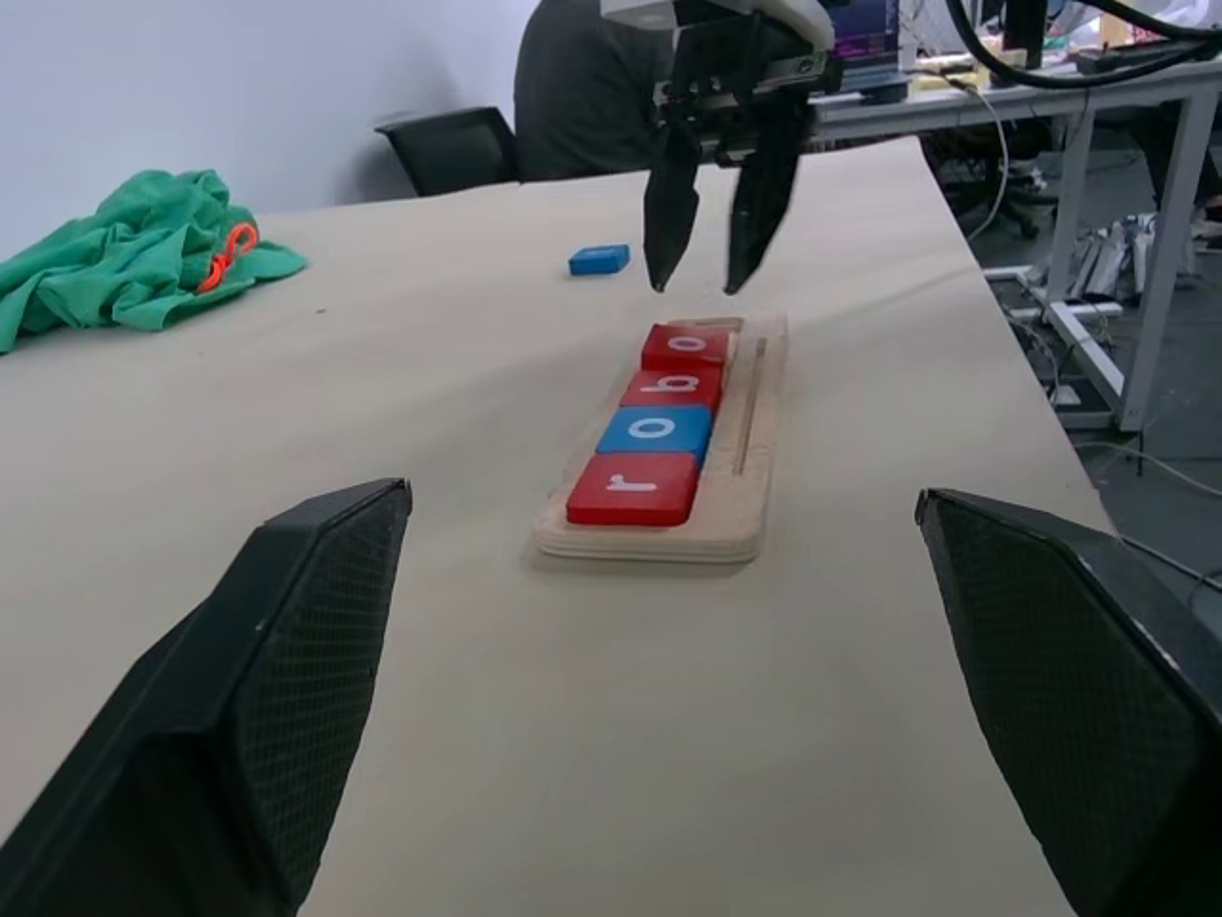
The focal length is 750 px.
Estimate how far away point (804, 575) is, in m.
0.183
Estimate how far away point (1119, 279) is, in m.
1.802
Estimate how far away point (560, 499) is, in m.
0.211
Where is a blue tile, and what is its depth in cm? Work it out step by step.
Pixel: (596, 258)
Edge pixels: (569, 260), (629, 260)
Apparent span = 629 - 569 = 60 px
Real span ≈ 3.4 cm
Distance from the camera = focal length × real span / apparent span = 750 × 3.4 / 60 = 42.5 cm
